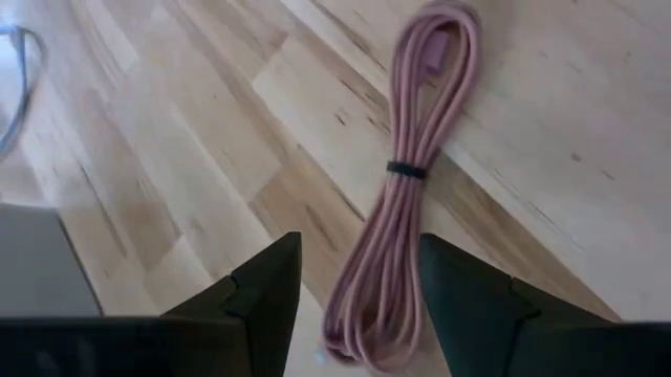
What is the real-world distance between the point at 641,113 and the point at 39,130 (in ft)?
1.245

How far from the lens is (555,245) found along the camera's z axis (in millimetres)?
125

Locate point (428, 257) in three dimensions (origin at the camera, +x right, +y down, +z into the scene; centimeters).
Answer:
(2.5, 1.8, 9.5)

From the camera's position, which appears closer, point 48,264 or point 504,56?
point 504,56

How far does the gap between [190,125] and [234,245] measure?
0.079 metres

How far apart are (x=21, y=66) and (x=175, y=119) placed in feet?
0.643

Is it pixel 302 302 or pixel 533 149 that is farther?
pixel 302 302

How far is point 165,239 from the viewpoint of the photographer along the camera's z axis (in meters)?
0.205

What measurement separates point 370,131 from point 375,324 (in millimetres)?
85

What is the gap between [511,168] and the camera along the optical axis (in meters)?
0.132

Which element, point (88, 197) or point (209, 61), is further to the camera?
point (88, 197)

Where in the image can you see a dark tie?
[405,171]

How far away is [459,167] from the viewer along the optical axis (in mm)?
140

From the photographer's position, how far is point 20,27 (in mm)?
293

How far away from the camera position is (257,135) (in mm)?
183

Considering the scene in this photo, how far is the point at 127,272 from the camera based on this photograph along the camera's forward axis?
217 mm

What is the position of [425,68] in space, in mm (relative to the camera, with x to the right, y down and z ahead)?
(37, -52, 143)

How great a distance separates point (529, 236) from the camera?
0.128 meters
